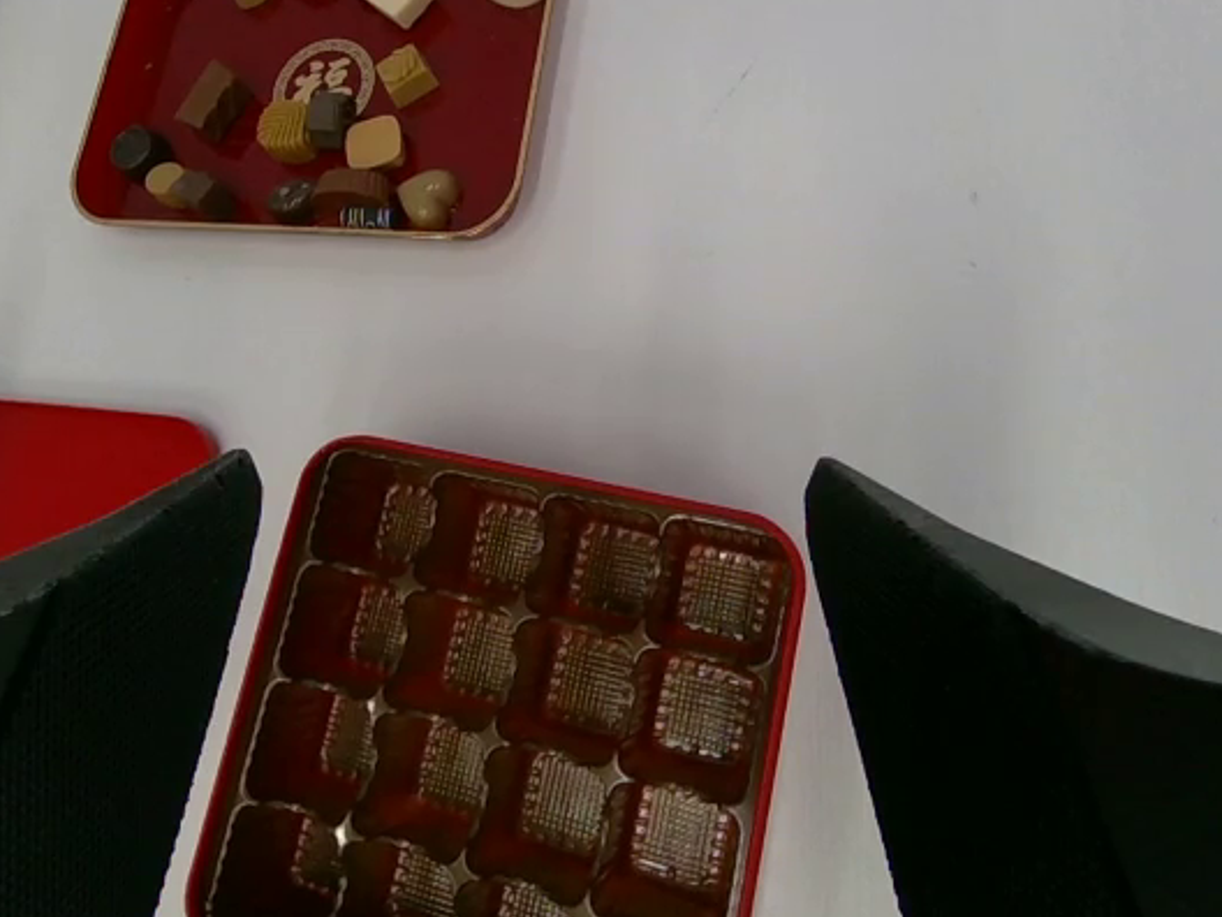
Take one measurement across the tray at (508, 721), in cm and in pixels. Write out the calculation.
Physical span ≈ 18.4 cm
Edges: (247, 677), (773, 769)
Span in the image = √((773 − 247)² + (769 − 677)²) = 534 px
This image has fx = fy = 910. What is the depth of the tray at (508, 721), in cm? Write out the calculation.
Depth = focal length × physical span / span in the image = 910 × 18.4 / 534 = 31.4 cm
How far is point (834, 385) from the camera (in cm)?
35.3
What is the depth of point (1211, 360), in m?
0.321
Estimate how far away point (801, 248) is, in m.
0.370
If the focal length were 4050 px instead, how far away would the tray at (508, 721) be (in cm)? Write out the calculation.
Depth = focal length × physical span / span in the image = 4050 × 18.4 / 534 = 139.6 cm
